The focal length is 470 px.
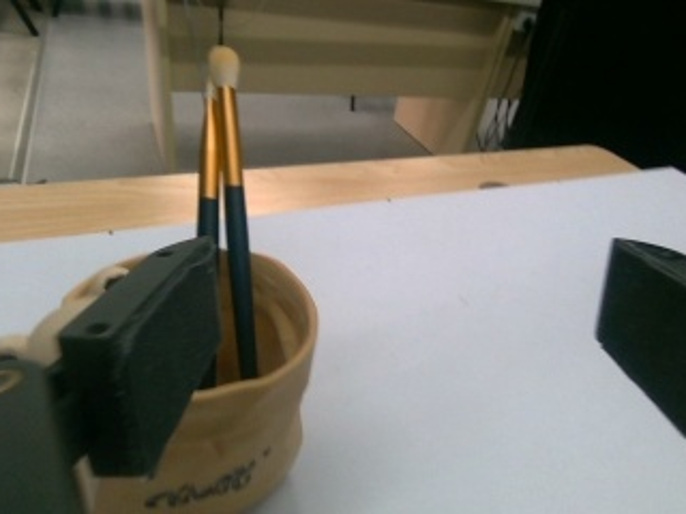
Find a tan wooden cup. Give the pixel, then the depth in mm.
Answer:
[230,427], 133 mm

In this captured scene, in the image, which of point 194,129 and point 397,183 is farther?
point 194,129

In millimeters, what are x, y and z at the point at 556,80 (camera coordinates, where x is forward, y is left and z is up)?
(1353, -635, 527)

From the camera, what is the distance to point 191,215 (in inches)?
13.76

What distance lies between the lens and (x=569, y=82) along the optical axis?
1.311 m

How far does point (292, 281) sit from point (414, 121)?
218.1 centimetres

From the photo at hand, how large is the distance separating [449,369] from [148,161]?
173.0 cm

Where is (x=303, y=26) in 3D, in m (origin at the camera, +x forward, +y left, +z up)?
(1.419, 0.120, 0.702)

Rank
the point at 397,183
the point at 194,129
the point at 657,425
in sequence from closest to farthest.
1. the point at 657,425
2. the point at 397,183
3. the point at 194,129

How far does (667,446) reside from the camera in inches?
8.84

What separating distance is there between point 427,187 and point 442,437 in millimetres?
279

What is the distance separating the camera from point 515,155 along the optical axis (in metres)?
0.542

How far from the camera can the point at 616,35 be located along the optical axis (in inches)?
45.30

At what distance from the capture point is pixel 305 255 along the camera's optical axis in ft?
0.988

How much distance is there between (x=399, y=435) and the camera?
0.209m

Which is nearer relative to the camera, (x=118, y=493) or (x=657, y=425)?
(x=118, y=493)

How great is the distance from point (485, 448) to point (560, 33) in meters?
1.418

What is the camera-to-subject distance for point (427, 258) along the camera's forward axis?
1.050ft
